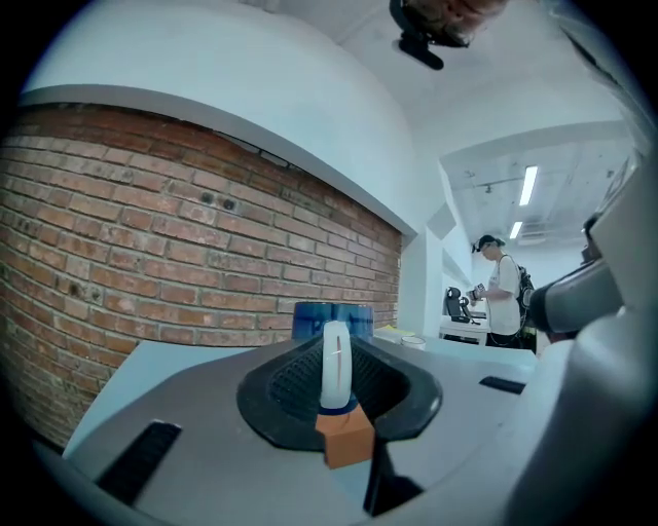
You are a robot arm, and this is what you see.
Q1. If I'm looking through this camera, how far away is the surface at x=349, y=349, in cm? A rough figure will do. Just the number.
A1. 9

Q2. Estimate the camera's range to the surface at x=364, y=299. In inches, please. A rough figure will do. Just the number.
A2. 31

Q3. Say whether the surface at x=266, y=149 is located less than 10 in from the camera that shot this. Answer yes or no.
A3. No

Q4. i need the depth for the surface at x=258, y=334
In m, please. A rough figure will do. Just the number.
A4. 0.45

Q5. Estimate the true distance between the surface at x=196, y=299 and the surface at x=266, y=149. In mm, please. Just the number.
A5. 525

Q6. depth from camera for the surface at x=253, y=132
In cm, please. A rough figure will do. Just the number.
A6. 37

